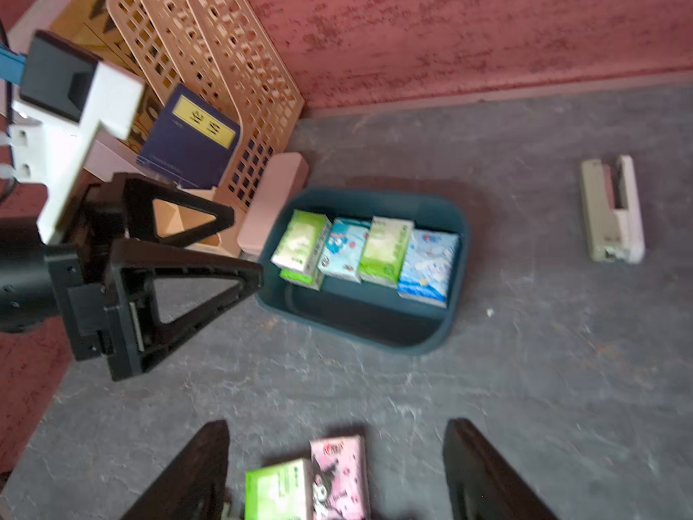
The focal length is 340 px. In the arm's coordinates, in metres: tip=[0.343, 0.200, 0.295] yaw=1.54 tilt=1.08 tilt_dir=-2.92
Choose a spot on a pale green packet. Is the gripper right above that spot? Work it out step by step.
Pale green packet: at (386, 247)
Where the gripper would land: (462, 465)
Error right in the image ~ -0.042 m
Error up in the image ~ 0.206 m
Image right, in the arm's axes = (cos(yaw), sin(yaw)) = (cos(1.54), sin(1.54)) = (0.031, 1.000)
Image up, in the arm's axes = (-sin(yaw), cos(yaw)) = (-1.000, 0.031)
Move = error right * image right + error up * image up = -0.042 * (0.031, 1.000) + 0.206 * (-1.000, 0.031) = (-0.207, -0.036) m
Target = tip + move = (0.343, 0.200) + (-0.207, -0.036) = (0.136, 0.164) m
Distance to move = sqrt((-0.207)**2 + (-0.036)**2) = 0.210 m
Lined up (within 0.02 m)? 0.210 >= 0.02, so no
